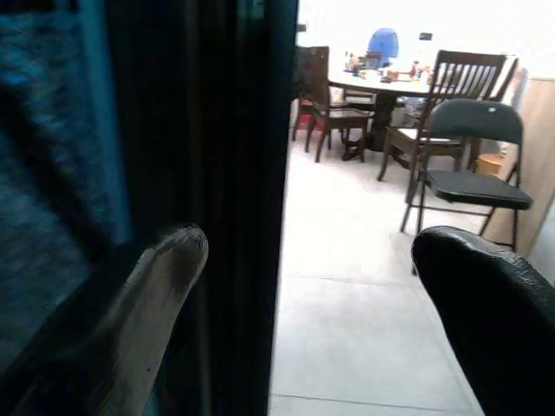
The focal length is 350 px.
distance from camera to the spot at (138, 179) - 14.1 centimeters.
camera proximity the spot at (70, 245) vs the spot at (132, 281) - The spot at (132, 281).
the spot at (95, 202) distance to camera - 14.6 centimeters.
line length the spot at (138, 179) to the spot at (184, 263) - 6.6 centimeters.
